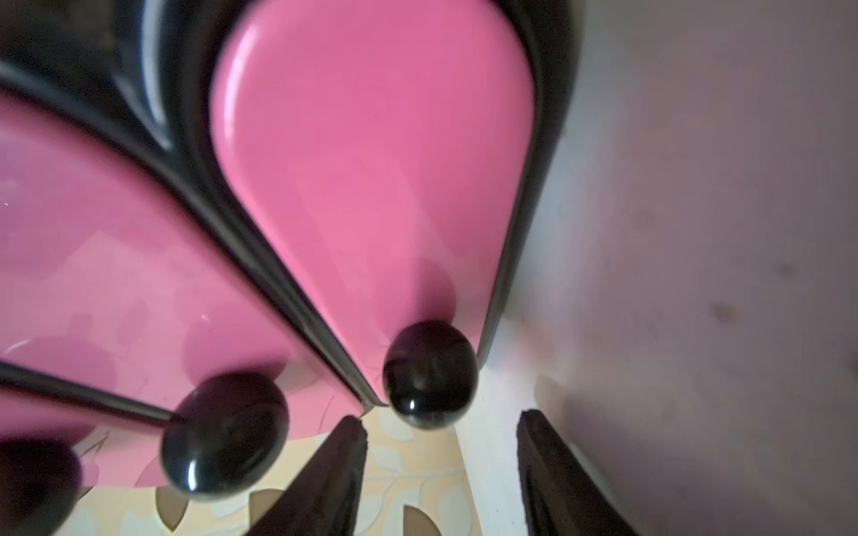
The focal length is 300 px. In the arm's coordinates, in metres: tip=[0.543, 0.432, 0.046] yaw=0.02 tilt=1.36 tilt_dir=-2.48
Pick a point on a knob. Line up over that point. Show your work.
Knob: at (430, 373)
Going straight down, the gripper lands at: (551, 397)
Offset right in the picture ≈ -0.014 m
Offset up in the picture ≈ 0.022 m
Picture right, in the arm's axes = (cos(yaw), sin(yaw)) = (cos(0.02), sin(0.02)) = (1.000, 0.020)
Picture up, in the arm's axes = (-sin(yaw), cos(yaw)) = (-0.020, 1.000)
Move = offset right × picture right + offset up × picture up = -0.014 × (1.000, 0.020) + 0.022 × (-0.020, 1.000) = (-0.014, 0.022) m
New position = tip + move = (0.543, 0.432) + (-0.014, 0.022) = (0.529, 0.454) m
Length of the move = √((-0.014)² + 0.022²) = 0.026 m
Lined up before the move (within 0.02 m)? 0.026 ≥ 0.02, so no
